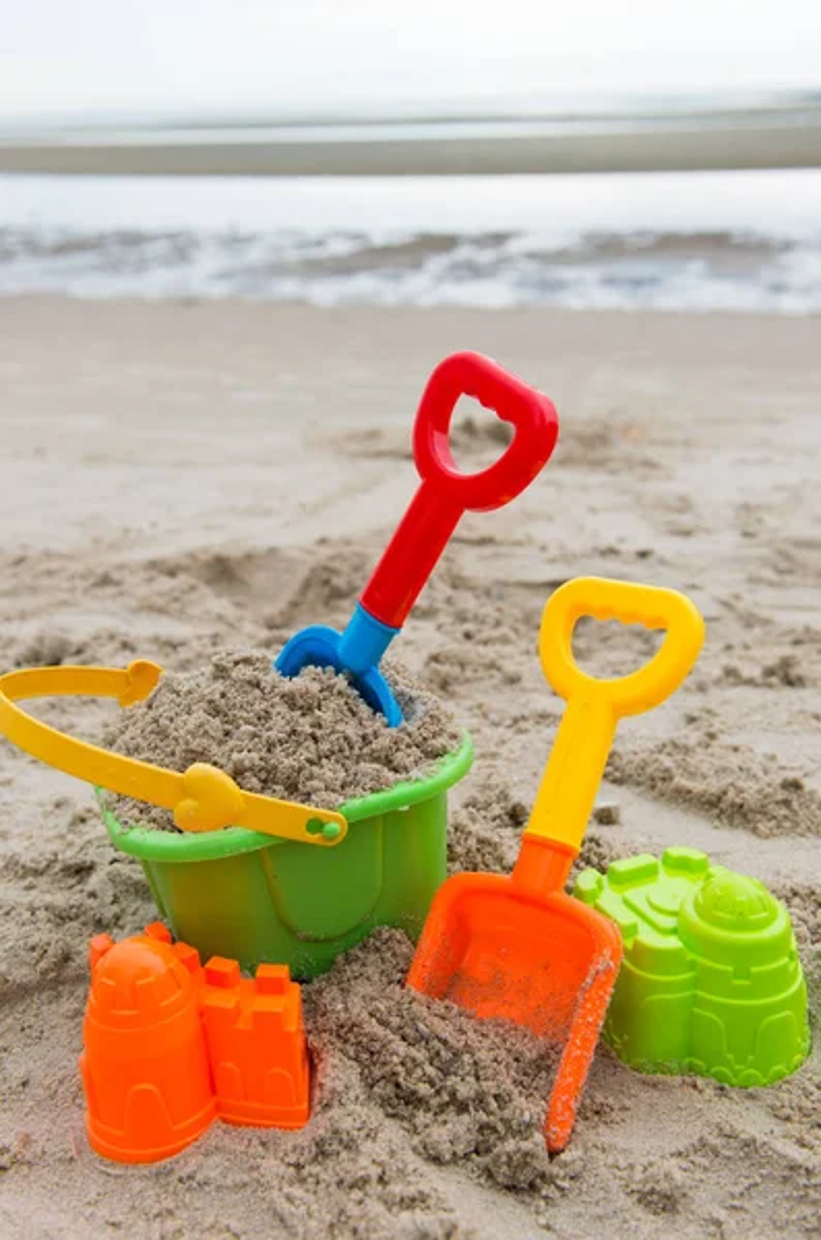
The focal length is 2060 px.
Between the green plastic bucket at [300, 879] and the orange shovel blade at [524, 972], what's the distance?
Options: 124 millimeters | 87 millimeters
124 millimeters
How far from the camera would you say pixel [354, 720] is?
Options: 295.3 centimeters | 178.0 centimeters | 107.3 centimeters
107.3 centimeters
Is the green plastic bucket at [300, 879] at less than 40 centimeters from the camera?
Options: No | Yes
No
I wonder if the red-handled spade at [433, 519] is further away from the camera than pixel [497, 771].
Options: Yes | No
No
